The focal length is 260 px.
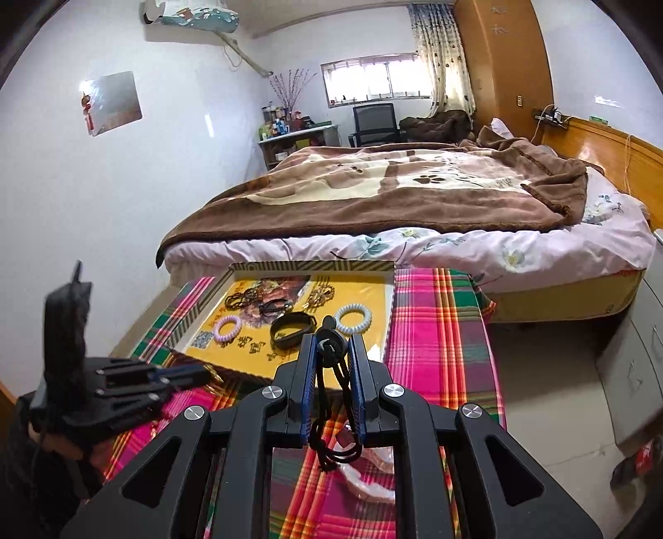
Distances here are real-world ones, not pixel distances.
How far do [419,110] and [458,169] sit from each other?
160.6 centimetres

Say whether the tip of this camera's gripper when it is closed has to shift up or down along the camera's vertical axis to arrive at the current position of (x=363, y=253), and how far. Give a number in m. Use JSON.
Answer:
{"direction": "up", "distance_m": 0.097}

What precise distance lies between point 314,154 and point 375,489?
185.1 cm

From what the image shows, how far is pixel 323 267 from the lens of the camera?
1.462ft

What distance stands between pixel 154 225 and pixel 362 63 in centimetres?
250.4

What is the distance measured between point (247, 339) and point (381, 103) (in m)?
2.64

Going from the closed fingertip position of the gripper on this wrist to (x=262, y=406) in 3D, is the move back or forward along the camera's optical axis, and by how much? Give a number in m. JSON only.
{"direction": "back", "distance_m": 0.060}

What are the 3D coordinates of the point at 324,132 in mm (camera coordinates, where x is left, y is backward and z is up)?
(50, -2241, 1435)

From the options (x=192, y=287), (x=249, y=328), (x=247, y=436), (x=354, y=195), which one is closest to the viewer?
(x=247, y=436)

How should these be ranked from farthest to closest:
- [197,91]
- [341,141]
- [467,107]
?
[341,141]
[467,107]
[197,91]

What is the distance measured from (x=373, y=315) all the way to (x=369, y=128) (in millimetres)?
2505

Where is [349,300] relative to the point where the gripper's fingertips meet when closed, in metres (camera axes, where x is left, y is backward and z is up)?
(-0.029, -0.263, 0.002)

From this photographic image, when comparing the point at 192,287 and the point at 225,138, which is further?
the point at 225,138

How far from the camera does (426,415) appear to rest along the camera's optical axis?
0.208ft

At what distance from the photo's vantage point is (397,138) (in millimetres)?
2184

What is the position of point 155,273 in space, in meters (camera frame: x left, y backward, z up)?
(1.111, -1.361, 0.028)

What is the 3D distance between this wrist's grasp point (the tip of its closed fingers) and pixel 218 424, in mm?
74

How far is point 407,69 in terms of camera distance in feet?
6.21

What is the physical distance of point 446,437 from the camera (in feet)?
0.20

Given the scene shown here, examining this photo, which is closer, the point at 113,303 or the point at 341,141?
the point at 113,303

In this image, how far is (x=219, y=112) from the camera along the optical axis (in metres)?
1.72

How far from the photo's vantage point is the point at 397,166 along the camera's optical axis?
1.14 m

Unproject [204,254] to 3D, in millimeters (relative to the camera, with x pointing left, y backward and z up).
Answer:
(406, -759, 75)

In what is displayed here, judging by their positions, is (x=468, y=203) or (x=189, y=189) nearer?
(x=468, y=203)

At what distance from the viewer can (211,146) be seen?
67.93 inches

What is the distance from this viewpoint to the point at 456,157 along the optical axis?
1.28 meters

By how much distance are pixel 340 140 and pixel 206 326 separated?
2.64 m
